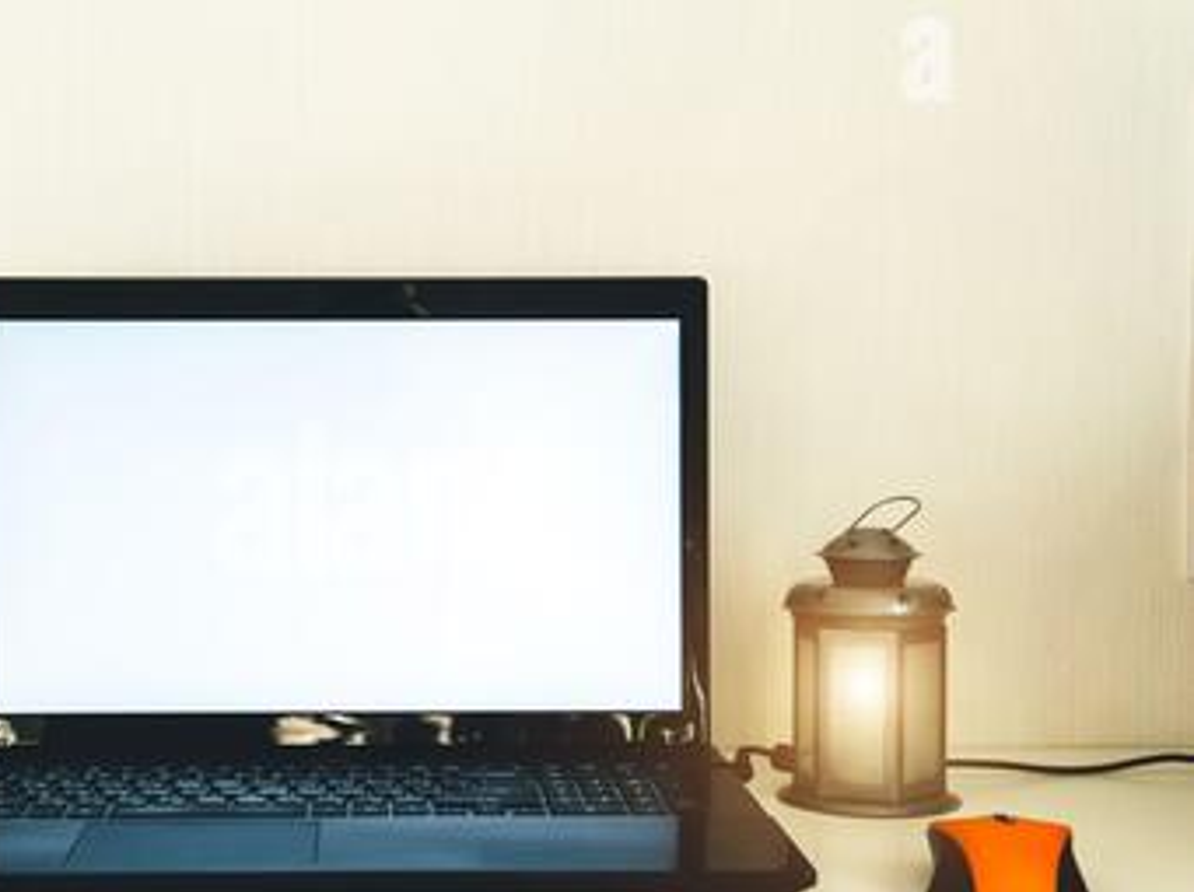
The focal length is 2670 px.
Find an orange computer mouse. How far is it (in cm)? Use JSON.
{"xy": [1006, 869], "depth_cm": 113.2}
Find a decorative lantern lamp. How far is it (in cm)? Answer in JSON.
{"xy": [870, 676], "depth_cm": 134.3}
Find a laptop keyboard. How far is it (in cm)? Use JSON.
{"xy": [309, 788], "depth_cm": 127.3}
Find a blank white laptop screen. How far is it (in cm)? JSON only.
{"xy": [327, 515], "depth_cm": 136.9}
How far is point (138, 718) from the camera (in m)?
1.36
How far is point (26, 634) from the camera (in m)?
1.37
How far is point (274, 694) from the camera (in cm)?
136.6
